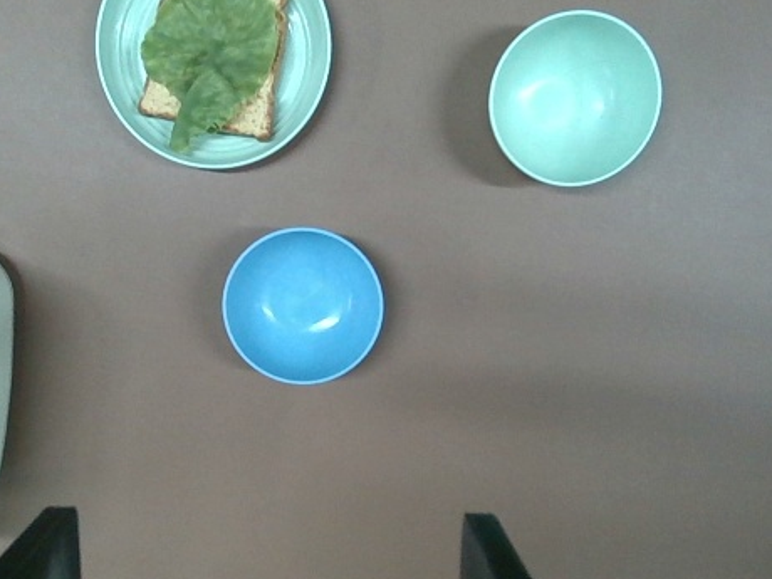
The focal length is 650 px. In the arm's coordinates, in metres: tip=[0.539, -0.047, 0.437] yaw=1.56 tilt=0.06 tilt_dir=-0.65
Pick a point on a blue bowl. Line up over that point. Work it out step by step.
Blue bowl: at (301, 304)
Going straight down, the gripper lands at: (318, 305)
Offset right in the image: about -0.016 m
Offset up in the image: about 0.002 m
Image right, in the arm's axes = (cos(yaw), sin(yaw)) = (cos(1.56), sin(1.56)) = (0.011, 1.000)
Image up, in the arm's axes = (-sin(yaw), cos(yaw)) = (-1.000, 0.011)
Move = offset right * image right + offset up * image up = -0.016 * (0.011, 1.000) + 0.002 * (-1.000, 0.011) = (-0.002, -0.016) m
Goal = tip + move = (0.539, -0.047) + (-0.002, -0.016) = (0.537, -0.063) m
Length of the move = sqrt((-0.002)^2 + (-0.016)^2) = 0.016 m
Already lined up (within 0.02 m)? 0.016 < 0.02, so yes
